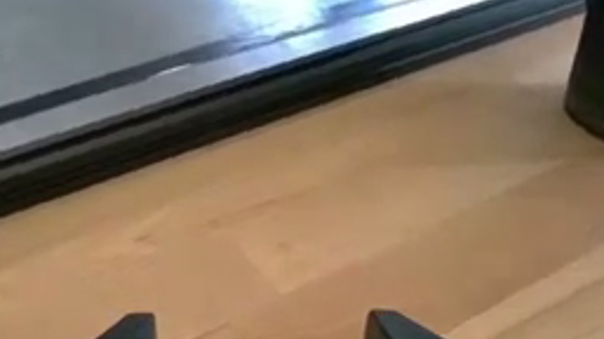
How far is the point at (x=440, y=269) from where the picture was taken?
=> 0.332 m
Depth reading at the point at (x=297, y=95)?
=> 0.415 m
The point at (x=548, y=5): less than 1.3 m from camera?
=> Yes
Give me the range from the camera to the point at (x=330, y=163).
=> 0.381 m
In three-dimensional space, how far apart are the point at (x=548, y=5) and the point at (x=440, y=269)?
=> 0.272 m
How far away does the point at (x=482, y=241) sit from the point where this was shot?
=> 0.350 m
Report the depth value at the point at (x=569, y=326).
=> 0.317 m
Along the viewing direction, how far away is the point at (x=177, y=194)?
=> 0.343 m
